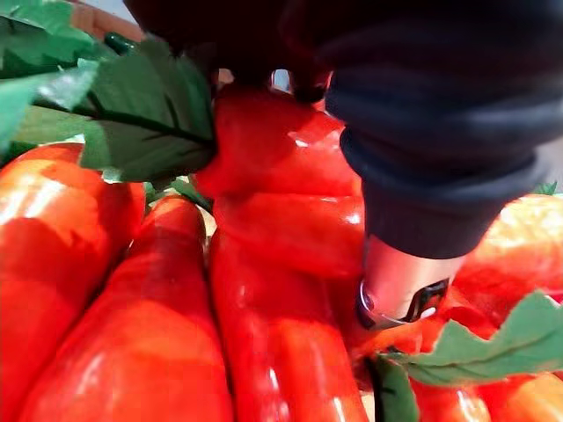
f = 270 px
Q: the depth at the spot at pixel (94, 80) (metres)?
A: 0.068
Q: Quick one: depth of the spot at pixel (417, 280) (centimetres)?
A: 7.2
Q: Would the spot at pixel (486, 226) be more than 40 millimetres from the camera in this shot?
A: Yes.
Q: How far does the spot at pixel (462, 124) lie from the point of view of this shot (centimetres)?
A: 4.7
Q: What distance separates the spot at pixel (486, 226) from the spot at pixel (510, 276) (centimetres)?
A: 5.1
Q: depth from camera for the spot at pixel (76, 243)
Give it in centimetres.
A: 8.6
